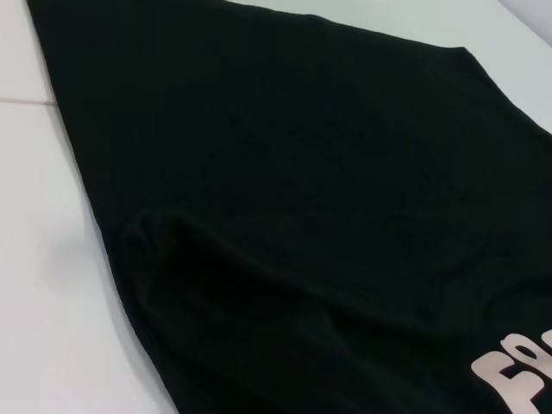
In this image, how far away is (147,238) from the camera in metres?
0.248

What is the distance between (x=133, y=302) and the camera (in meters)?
0.228

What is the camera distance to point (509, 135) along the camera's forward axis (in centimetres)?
53.4

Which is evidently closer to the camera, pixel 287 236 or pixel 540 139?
pixel 287 236

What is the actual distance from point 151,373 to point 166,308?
2.9cm

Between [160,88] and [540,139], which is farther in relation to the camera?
[540,139]

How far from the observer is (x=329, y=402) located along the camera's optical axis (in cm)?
21.4

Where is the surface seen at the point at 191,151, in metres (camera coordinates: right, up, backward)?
(-0.048, 0.035, -0.316)

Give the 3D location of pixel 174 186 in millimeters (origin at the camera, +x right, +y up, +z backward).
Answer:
(-53, 13, -290)

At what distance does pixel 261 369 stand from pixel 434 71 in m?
0.456

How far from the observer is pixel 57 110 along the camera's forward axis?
0.295 m

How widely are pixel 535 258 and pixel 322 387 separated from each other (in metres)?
0.244

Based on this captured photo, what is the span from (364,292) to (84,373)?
146mm

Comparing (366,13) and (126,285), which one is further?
(366,13)

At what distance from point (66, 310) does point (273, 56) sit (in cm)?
29.9

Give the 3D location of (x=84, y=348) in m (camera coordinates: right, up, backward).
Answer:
(-0.072, -0.054, -0.205)

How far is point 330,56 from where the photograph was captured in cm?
49.2

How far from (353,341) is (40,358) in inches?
5.42

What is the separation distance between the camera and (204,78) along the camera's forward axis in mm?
376

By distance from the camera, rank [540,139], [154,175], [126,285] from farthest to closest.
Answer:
[540,139]
[154,175]
[126,285]

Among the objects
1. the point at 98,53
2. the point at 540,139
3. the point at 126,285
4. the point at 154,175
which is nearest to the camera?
the point at 126,285

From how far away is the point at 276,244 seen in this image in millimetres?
284

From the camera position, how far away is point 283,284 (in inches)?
9.75
